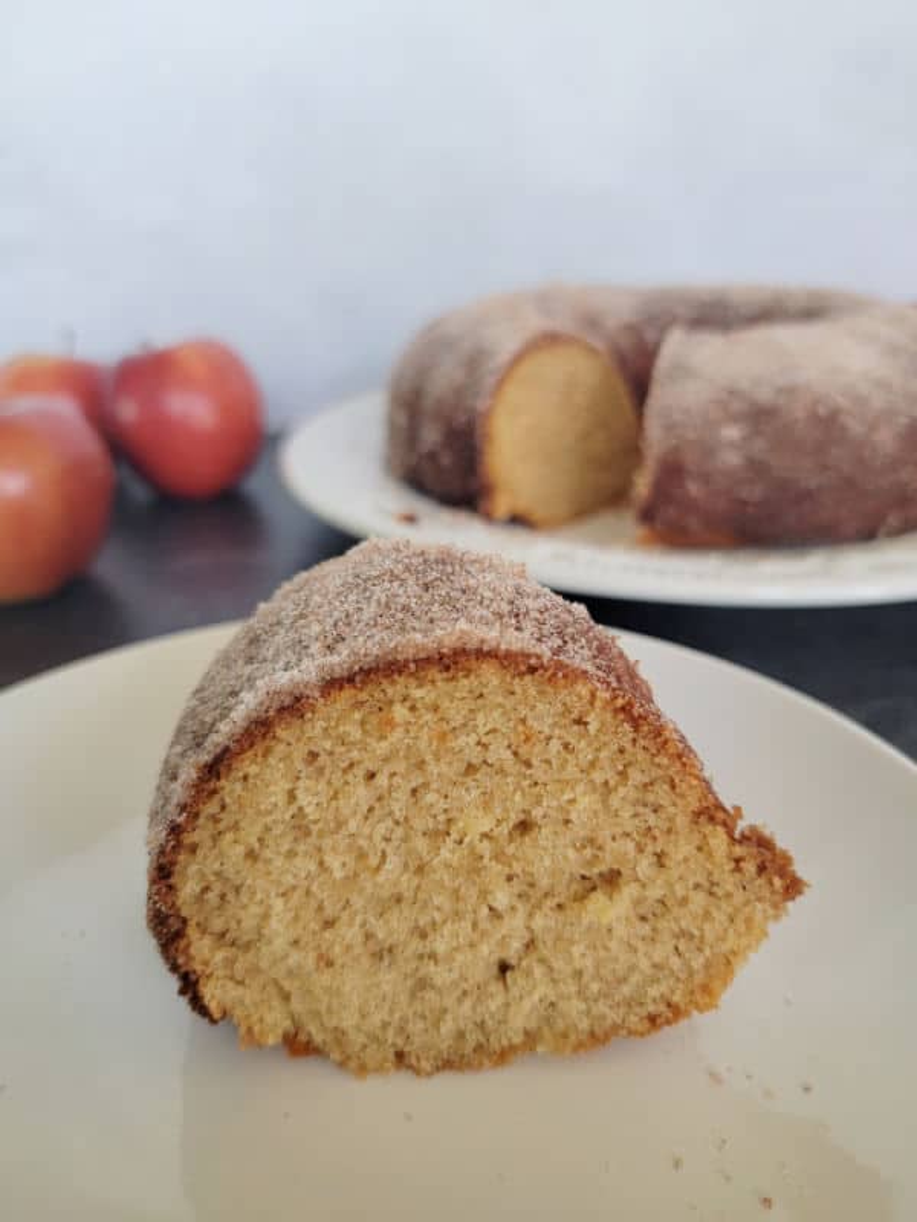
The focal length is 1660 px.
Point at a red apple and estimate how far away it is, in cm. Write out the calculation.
Pixel: (187, 417)
Edges: (127, 358), (243, 474)
Span in pixels = √((243 − 127)² + (474 − 358)²) = 164 px
Actual span ≈ 7.3 cm
Distance from the camera = focal length × actual span ÷ span in pixels = 1660 × 7.3 ÷ 164 = 73.9 cm
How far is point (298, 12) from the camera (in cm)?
74.6
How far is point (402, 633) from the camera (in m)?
0.37
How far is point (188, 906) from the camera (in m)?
0.38
